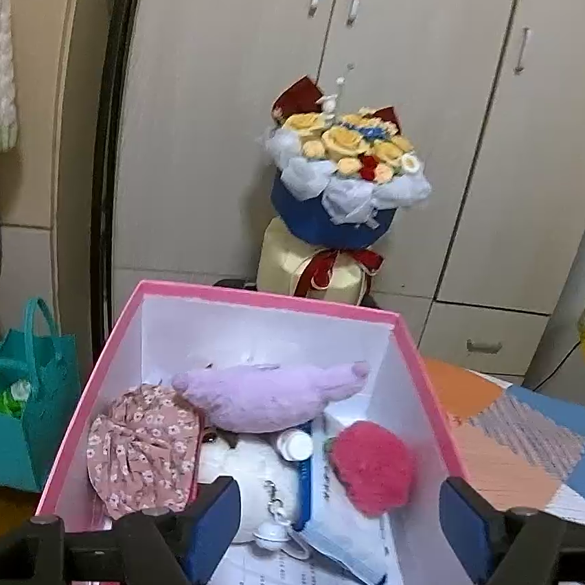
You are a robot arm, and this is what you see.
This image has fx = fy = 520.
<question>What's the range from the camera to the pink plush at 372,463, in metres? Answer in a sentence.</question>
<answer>Measured from the camera, the pink plush at 372,463 is 0.305 metres away.</answer>
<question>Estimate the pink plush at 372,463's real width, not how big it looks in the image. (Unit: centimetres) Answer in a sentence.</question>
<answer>From the image, the width of the pink plush at 372,463 is estimated at 4.8 centimetres.</answer>
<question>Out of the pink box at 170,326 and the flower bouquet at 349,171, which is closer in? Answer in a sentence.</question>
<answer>Comparing the pink box at 170,326 with the flower bouquet at 349,171, the nearer to the camera is the pink box.</answer>
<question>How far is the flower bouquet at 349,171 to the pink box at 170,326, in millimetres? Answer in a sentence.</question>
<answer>The distance from the flower bouquet at 349,171 to the pink box at 170,326 is 418 millimetres.</answer>
